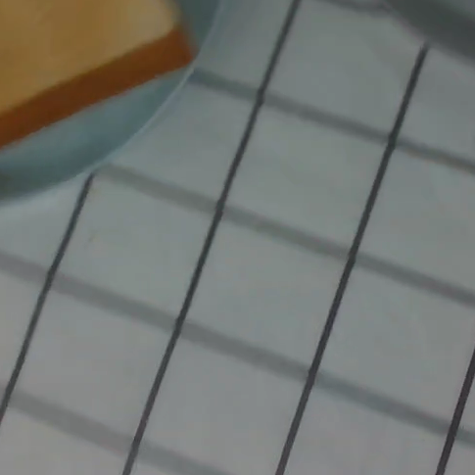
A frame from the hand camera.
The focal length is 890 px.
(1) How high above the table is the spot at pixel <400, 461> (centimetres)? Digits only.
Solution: 0.0
